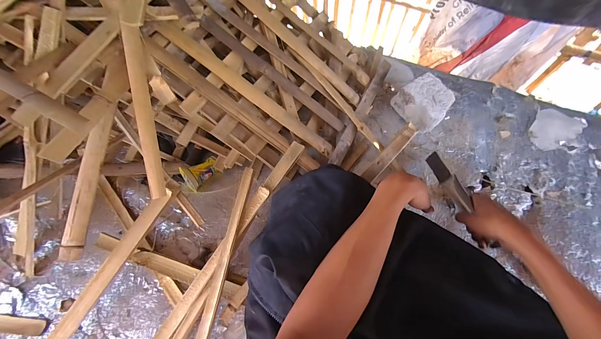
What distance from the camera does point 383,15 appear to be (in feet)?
4.716

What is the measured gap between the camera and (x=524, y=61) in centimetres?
110.4

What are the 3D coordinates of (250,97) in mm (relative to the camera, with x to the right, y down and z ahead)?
(-118, -168, 592)

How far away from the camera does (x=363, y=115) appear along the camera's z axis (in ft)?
2.277

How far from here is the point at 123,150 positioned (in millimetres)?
671

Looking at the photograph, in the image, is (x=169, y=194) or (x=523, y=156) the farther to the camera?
(x=523, y=156)

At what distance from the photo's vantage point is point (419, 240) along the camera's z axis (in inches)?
16.28

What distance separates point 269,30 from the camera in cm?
65.2

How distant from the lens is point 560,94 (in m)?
1.261

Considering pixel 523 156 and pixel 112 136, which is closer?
pixel 112 136

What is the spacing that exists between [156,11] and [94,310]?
614 mm

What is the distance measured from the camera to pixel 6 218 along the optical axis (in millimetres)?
595

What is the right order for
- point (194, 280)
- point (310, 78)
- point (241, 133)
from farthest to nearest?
point (310, 78)
point (241, 133)
point (194, 280)

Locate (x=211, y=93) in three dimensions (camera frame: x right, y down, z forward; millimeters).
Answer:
(-194, -165, 558)

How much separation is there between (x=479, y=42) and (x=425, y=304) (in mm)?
1193

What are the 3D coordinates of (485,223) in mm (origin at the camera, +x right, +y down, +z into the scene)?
(318, 93, 437)

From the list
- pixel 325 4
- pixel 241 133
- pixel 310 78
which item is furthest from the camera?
pixel 325 4

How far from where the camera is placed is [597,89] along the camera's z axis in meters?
1.160

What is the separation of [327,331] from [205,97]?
49.6cm

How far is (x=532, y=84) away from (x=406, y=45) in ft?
2.167

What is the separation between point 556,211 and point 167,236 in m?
0.907

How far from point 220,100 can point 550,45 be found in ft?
4.282

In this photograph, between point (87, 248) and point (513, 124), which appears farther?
point (513, 124)
